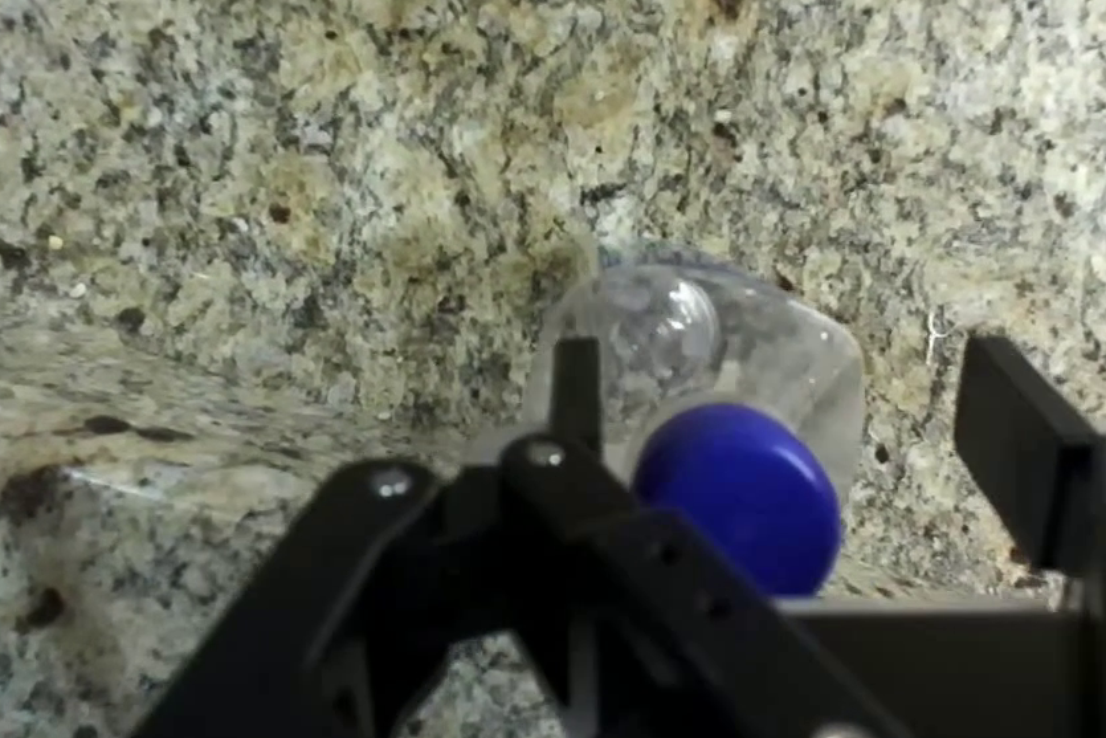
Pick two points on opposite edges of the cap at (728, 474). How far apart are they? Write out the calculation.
Real size ≈ 3.1 cm
Endpoints: (662, 424), (837, 556)
Apparent size = √((837 - 662)² + (556 - 424)²) = 219 px
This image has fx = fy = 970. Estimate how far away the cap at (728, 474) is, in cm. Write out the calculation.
Distance = focal length × real size / apparent size = 970 × 3.1 / 219 = 13.7 cm
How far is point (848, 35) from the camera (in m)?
0.305
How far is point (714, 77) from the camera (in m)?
0.305
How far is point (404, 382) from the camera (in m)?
0.311
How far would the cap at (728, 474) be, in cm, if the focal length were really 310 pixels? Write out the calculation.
Distance = focal length × real size / apparent size = 310 × 3.1 / 219 = 4.4 cm
